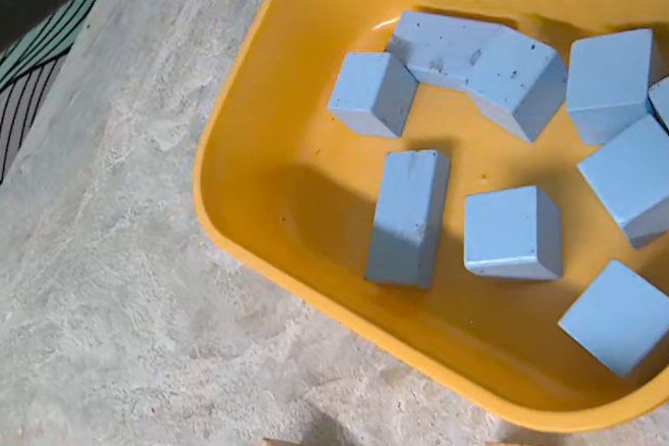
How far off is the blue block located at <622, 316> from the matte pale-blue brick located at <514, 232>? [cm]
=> Going straight from the matte pale-blue brick located at <514, 232> to the blue block located at <622, 316> covers 5.0 centimeters.
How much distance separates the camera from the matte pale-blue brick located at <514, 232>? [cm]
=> Along the camera's viewing axis, the matte pale-blue brick located at <514, 232> is 27.0 centimeters out.
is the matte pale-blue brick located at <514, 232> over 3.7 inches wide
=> nope
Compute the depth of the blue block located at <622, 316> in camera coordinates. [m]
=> The distance between the lens and the blue block located at <622, 316> is 0.237 meters.
